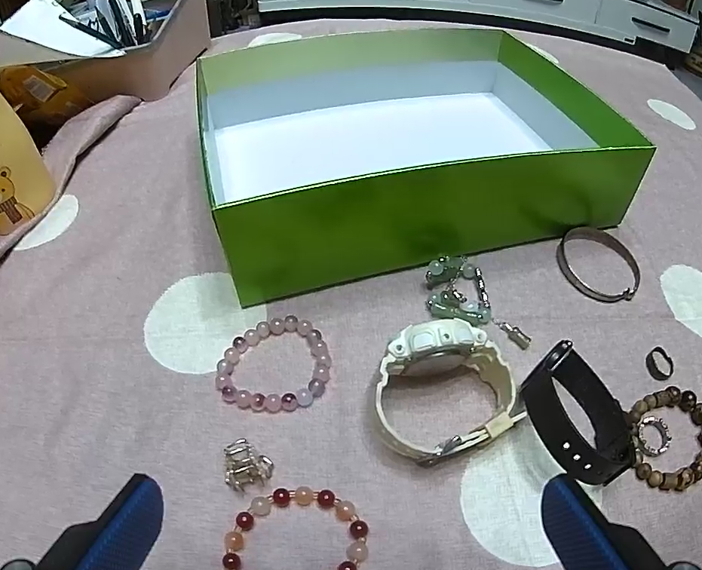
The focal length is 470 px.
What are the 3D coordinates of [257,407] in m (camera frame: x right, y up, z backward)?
(-0.045, -0.058, -0.212)

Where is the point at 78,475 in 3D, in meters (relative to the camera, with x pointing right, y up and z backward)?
(-0.138, -0.091, -0.189)

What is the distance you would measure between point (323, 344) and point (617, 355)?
0.168m

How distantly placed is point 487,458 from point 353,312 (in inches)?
4.13

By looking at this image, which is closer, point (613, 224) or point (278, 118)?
point (613, 224)

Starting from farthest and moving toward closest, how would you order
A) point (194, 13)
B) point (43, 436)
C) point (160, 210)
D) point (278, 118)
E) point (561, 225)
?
point (194, 13) → point (278, 118) → point (160, 210) → point (561, 225) → point (43, 436)

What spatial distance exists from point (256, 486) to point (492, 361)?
0.404ft

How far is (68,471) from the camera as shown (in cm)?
19.0

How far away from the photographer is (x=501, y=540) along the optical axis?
17.3 centimetres

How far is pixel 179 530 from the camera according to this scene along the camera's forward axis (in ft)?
0.575

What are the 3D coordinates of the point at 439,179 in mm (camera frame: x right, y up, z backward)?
(43, 52, -223)

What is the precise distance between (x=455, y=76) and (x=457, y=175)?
0.231 meters

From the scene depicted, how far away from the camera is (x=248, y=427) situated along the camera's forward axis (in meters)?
0.209

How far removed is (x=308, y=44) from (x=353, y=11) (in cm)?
163.3

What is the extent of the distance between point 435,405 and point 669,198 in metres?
0.301

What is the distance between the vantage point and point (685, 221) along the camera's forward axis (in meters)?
0.316

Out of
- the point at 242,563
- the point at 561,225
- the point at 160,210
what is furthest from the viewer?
the point at 160,210

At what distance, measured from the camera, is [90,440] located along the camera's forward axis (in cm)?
20.2

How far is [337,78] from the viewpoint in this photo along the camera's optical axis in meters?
0.372

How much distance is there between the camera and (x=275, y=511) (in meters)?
0.183

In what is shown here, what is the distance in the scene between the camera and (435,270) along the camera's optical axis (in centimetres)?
25.2

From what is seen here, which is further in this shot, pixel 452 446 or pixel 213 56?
pixel 213 56

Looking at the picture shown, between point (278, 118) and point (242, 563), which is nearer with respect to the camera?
point (242, 563)
